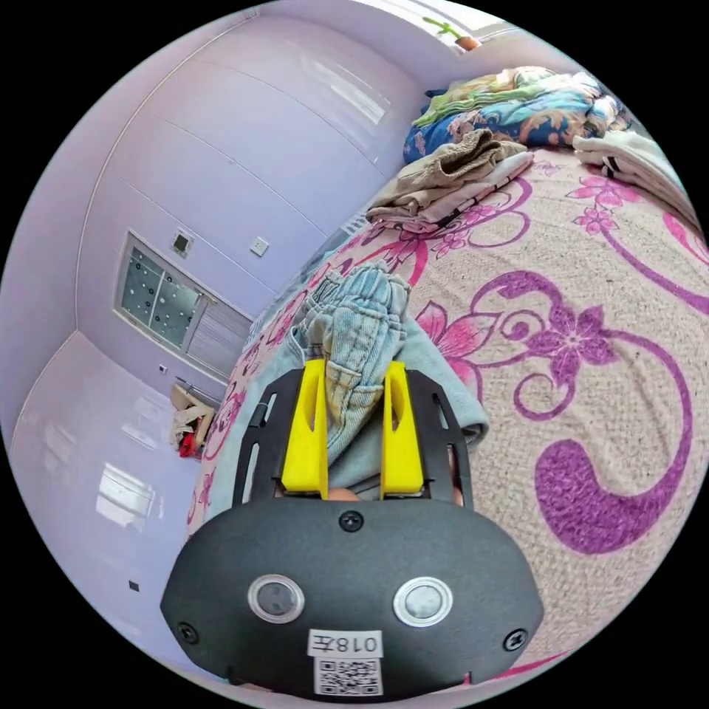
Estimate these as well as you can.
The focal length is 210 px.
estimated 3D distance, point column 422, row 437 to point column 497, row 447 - 8.1 cm.
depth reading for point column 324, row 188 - 106.1 cm.
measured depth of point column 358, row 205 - 115.8 cm.
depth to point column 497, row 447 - 11.1 cm.
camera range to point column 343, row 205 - 115.0 cm.
